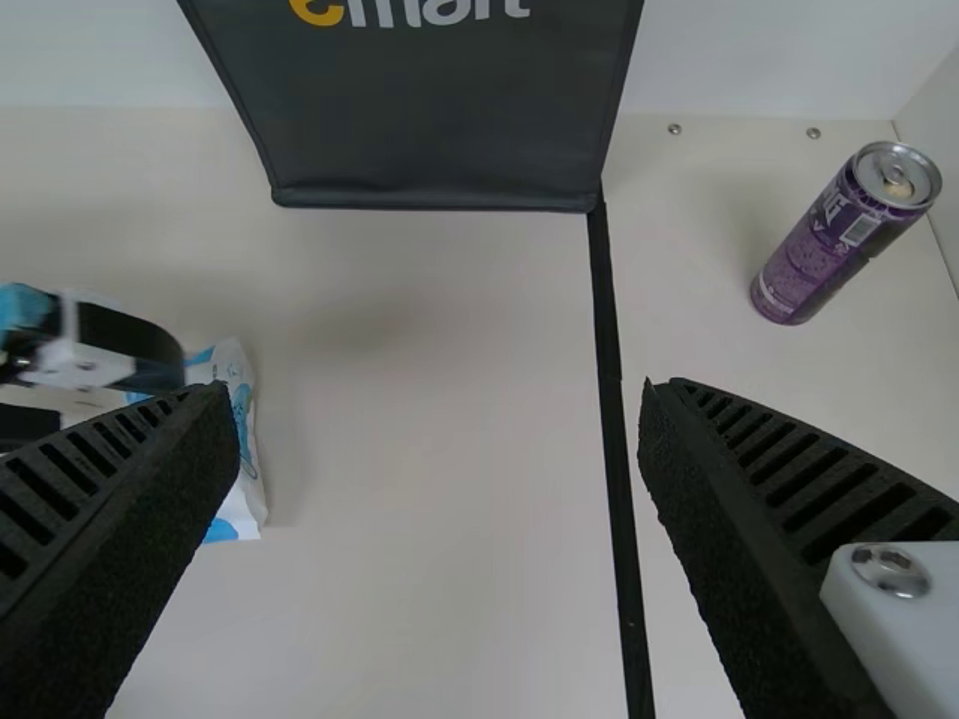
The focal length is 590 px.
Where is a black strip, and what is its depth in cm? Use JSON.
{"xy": [637, 629], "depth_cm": 39.3}
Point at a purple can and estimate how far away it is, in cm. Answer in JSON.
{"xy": [887, 186], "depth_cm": 36.9}
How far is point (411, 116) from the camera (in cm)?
45.4
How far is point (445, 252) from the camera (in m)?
0.522
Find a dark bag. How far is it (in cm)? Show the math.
Position in the image: (378, 104)
Opposite edges: (236, 105), (616, 105)
Apparent size = 616 − 236 = 380 px
Physical size ≈ 29.1 cm
Distance = focal length × physical size / apparent size = 590 × 29.1 / 380 = 45.2 cm
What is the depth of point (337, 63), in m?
0.412
